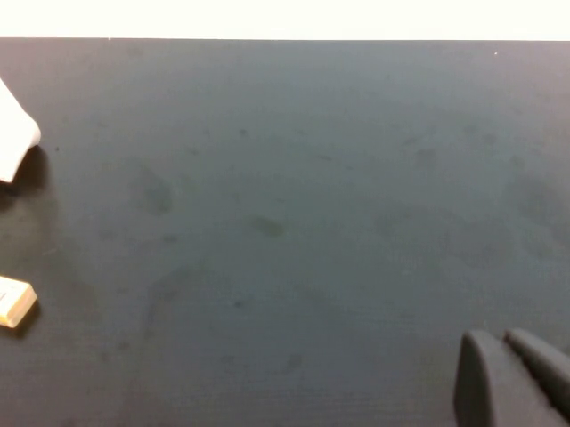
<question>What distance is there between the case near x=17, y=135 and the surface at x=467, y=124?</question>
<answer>About 13.5 inches, straight-line.</answer>
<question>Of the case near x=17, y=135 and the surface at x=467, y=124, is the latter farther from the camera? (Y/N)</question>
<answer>Y.</answer>
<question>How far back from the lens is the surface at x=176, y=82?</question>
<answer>The camera is 19.2 inches from the surface at x=176, y=82.</answer>
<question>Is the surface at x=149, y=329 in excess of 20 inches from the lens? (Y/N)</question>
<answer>N.</answer>
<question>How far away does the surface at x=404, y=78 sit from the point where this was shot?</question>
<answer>That's 20.0 inches.</answer>
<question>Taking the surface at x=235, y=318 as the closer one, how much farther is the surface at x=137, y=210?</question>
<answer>Around 2.4 inches deeper.</answer>
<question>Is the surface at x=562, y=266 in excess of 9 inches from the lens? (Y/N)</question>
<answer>Y.</answer>
